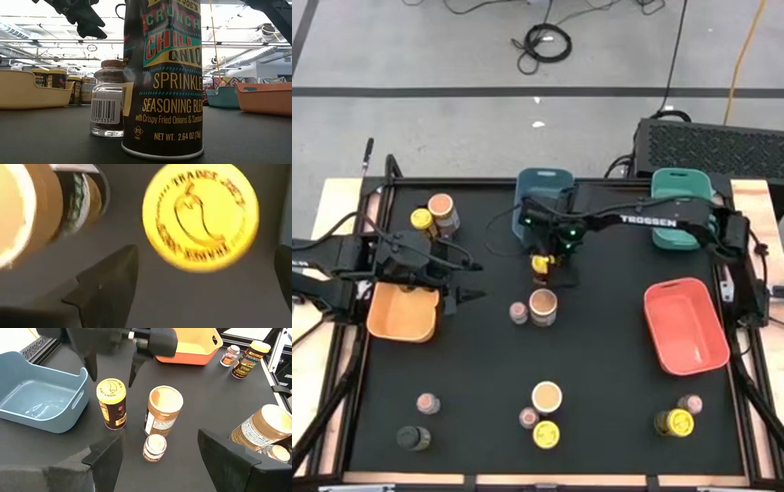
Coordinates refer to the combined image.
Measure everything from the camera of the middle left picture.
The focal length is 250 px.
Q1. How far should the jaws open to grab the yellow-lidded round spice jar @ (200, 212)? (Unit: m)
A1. Roughly 0.049 m.

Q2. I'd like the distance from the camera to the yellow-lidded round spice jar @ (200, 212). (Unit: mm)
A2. 103 mm or so.

